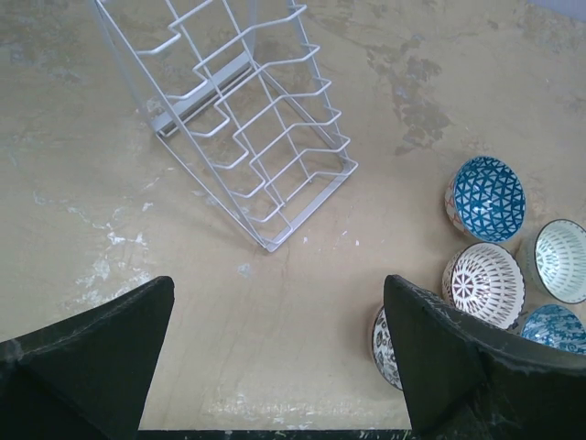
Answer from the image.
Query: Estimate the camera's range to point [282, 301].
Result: Somewhere near 17.0in.
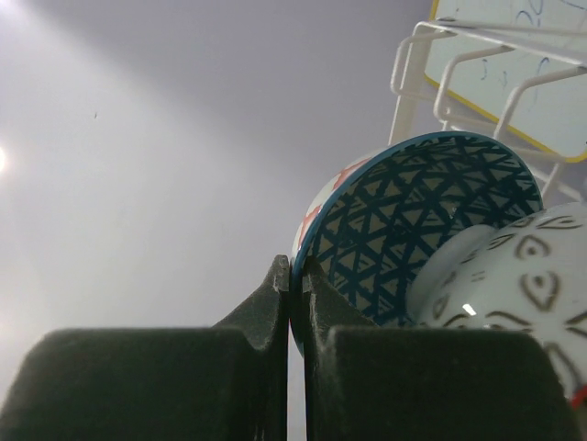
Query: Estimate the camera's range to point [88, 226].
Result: Somewhere near 24.0in.
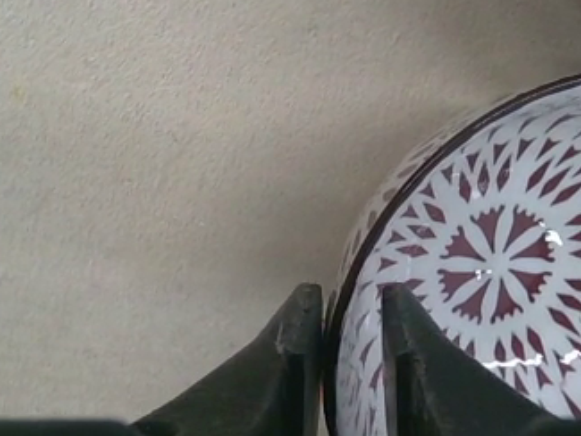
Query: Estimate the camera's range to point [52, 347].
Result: Somewhere near 7.1in.
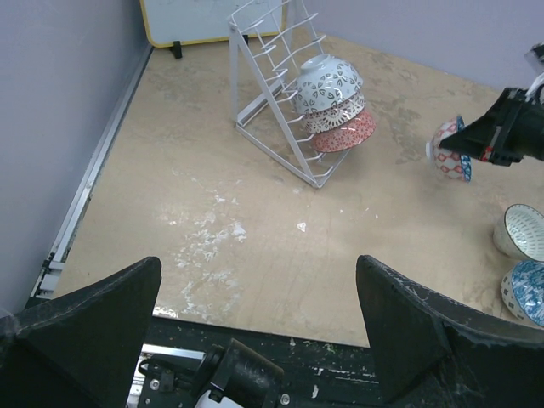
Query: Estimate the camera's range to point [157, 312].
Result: Somewhere near 18.2in.
